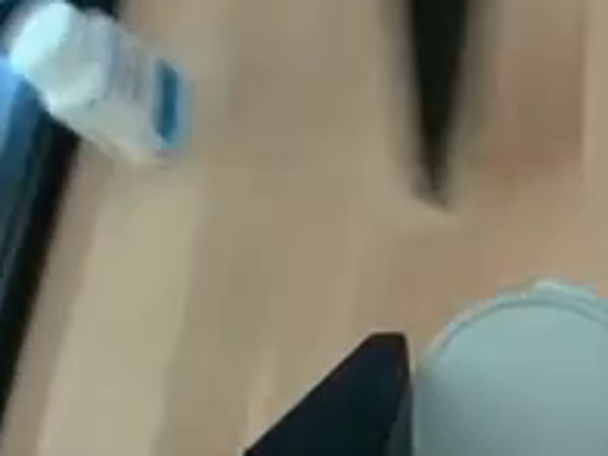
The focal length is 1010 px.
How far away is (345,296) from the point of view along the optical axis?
0.422m

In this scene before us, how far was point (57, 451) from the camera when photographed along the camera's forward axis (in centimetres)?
48.1

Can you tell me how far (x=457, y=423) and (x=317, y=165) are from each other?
36.3 cm

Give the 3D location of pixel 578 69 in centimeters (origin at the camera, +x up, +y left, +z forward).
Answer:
(6.5, -11.3, 40.0)

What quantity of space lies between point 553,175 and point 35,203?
28.6 cm

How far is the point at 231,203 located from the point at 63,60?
0.099 meters

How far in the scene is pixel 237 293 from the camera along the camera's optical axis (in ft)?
1.502

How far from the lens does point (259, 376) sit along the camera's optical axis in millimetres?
431

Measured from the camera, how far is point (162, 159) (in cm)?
52.6

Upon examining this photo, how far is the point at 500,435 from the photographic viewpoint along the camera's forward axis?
10.2 cm

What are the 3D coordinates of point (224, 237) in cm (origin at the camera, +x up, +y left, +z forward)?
(-0.4, 3.5, 47.7)

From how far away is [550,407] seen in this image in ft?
0.333

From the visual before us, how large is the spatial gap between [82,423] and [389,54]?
0.221 m

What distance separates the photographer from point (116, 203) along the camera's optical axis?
53.3cm

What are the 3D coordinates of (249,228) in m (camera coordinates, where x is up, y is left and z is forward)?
(0.000, 0.023, 0.471)

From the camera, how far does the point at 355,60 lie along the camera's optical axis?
47.7 centimetres

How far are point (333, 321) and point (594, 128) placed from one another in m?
0.132
